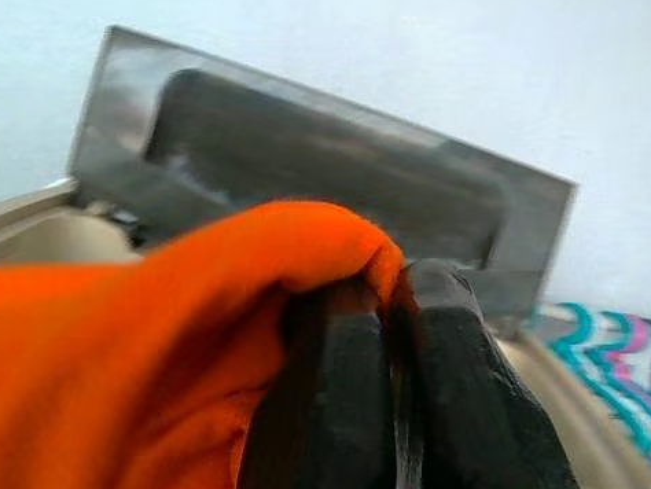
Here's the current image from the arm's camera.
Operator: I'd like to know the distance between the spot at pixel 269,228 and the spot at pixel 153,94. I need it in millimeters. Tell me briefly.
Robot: Roughly 383 millimeters.
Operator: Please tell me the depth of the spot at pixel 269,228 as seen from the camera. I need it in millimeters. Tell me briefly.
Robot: Looks like 74 millimeters.
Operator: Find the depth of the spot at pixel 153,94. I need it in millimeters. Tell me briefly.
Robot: I'd estimate 420 millimeters.
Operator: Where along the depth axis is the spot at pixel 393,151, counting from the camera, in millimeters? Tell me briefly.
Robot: It's roughly 442 millimeters from the lens.
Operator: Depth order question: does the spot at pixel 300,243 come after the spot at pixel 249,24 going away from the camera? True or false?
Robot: False
